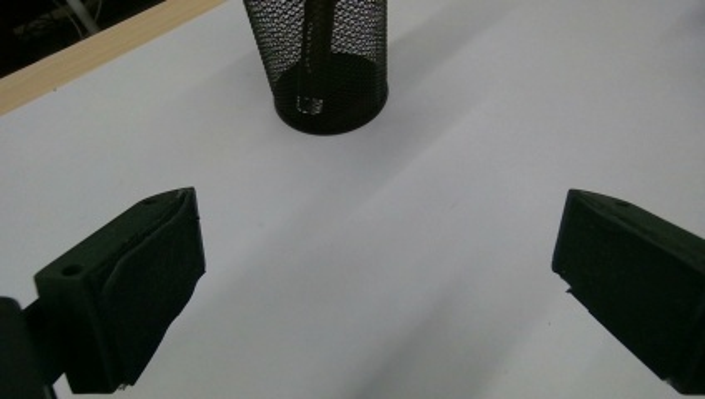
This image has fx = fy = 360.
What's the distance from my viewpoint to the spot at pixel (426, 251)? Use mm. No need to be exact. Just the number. 189
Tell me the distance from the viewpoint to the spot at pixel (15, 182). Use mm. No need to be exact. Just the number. 235
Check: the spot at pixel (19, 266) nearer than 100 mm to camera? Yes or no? no
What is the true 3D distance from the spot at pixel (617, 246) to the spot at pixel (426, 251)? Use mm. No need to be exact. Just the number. 118
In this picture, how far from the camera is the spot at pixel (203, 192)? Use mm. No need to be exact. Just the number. 219
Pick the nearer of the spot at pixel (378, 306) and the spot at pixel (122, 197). spot at pixel (378, 306)
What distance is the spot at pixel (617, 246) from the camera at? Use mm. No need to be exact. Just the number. 74
